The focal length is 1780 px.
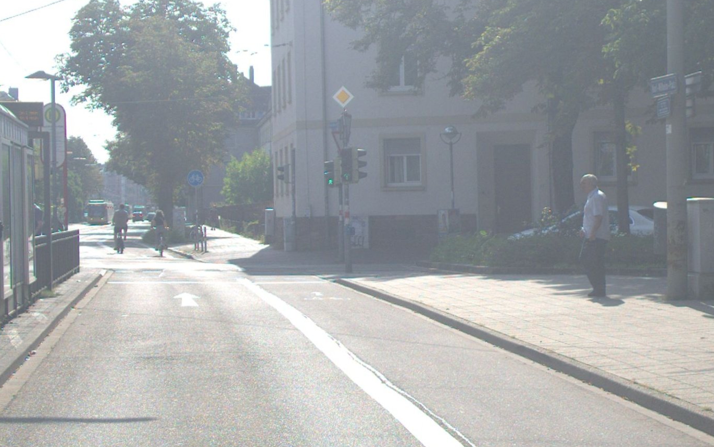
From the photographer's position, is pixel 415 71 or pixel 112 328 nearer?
pixel 112 328

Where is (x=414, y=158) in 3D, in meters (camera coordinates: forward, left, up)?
(56.93, -1.84, 2.06)

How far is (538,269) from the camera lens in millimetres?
33021

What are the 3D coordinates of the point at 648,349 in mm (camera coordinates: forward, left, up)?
(17084, -2804, -1201)

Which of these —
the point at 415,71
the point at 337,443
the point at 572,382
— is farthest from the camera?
the point at 415,71

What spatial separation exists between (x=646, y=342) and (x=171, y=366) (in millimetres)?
4741

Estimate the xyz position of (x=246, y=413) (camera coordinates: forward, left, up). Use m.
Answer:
(13.06, 0.80, -1.38)

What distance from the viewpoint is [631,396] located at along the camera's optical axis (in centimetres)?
1443

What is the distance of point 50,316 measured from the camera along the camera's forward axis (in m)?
23.0

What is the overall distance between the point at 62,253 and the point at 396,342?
11686 millimetres

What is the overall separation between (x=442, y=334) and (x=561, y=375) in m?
4.79

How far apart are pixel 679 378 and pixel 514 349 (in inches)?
181

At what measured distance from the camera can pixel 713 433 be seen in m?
12.1

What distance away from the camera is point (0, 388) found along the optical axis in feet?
46.0

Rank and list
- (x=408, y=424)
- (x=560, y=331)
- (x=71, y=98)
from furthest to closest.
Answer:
1. (x=71, y=98)
2. (x=560, y=331)
3. (x=408, y=424)

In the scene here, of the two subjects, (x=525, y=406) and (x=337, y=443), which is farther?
(x=525, y=406)

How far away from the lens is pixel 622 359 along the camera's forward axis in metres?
16.2

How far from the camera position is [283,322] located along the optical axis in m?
23.0

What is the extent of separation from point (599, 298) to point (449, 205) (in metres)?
31.2

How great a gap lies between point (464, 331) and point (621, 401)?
24.5 feet

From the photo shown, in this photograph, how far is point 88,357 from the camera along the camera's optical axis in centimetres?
1781

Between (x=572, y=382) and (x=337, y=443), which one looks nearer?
(x=337, y=443)

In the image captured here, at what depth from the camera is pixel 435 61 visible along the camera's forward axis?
50.9m
